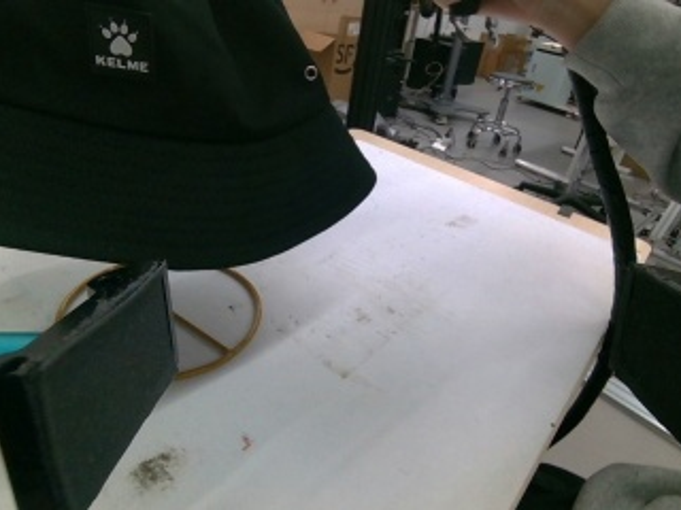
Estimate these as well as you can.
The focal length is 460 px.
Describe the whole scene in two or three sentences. A black bucket hat with a white logo sits above a round, gold-coloured wire base on a scuffed white tabletop, with dark gripper jaws at the left and right edges. Part of a person in grey sleeves can be seen on the right. Behind the table is a cluttered workspace with cardboard boxes, cables and a wheeled stool.
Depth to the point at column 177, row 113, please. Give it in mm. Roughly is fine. 276
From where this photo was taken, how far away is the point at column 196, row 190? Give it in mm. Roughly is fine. 274
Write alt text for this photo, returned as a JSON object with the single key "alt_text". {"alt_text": "Black KELME bucket hat over a round gold-coloured base on a marked white table, seen between dark gripper jaws in a cluttered workspace"}
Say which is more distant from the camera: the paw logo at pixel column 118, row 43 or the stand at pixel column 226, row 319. stand
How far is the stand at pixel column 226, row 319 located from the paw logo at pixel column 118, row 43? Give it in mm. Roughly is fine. 223
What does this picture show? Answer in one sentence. It shows a close view of a black KELME bucket hat above a white table with dirty marks, with a person's arm and a busy workroom in the background.
